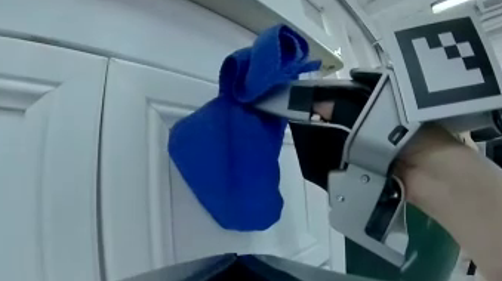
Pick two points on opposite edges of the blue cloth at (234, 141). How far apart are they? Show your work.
Physical size: about 15.4 cm
Edge pixels: (214, 217), (263, 33)
Size in pixels = sqrt((263 - 214)^2 + (217 - 33)^2) = 190 px
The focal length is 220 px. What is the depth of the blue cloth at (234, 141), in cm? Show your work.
Depth = focal length * physical size / size in pixels = 220 * 15.4 / 190 = 17.8 cm
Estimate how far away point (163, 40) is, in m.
0.180
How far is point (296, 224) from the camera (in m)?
0.272
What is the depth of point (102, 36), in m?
0.146
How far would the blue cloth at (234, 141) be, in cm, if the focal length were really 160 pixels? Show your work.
Depth = focal length * physical size / size in pixels = 160 * 15.4 / 190 = 13.0 cm
